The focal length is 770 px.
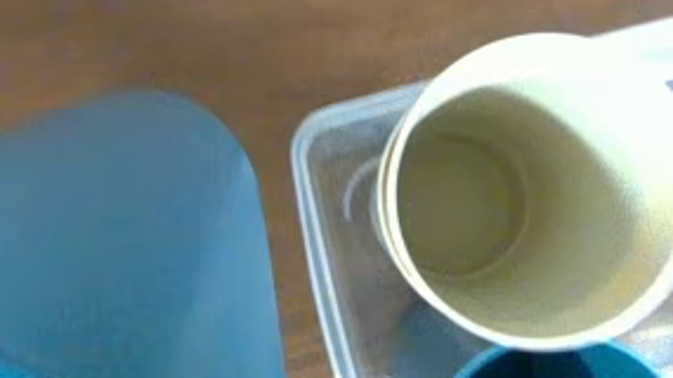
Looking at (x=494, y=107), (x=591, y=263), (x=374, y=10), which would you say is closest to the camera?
(x=591, y=263)

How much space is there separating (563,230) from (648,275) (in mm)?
91

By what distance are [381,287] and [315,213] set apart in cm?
10.5

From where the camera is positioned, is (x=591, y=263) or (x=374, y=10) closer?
(x=591, y=263)

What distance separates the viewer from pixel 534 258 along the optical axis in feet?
1.11

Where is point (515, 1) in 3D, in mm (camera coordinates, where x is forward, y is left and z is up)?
(438, -99, 104)

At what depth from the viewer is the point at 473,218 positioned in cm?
39.7

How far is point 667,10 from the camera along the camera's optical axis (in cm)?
43.9

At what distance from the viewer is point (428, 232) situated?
1.317 ft

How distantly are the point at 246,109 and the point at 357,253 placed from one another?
0.10m

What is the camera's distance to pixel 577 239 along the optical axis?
0.30m

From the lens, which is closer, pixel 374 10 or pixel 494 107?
pixel 494 107

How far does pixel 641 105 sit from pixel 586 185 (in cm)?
6.5

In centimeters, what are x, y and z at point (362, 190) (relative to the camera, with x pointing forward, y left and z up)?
(42.6, -1.4, -0.1)

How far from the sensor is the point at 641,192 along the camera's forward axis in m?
0.25

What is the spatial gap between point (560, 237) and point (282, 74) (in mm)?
184

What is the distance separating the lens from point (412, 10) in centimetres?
43.6

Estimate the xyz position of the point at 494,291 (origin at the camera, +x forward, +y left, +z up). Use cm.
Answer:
(32.1, -6.6, -4.3)

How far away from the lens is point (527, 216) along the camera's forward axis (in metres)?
0.38

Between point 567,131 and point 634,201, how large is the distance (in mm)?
45

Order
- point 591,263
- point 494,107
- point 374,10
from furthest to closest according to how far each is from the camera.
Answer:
point 374,10
point 494,107
point 591,263

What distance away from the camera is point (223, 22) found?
433 millimetres

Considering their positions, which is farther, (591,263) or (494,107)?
(494,107)
